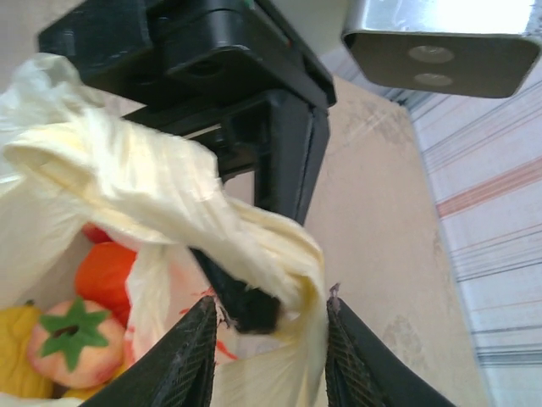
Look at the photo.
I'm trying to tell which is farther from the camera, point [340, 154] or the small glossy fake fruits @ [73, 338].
point [340, 154]
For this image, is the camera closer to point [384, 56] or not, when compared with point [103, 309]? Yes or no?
yes
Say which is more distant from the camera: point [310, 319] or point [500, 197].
point [500, 197]
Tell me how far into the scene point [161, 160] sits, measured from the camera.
0.076 m
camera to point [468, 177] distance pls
0.626 m
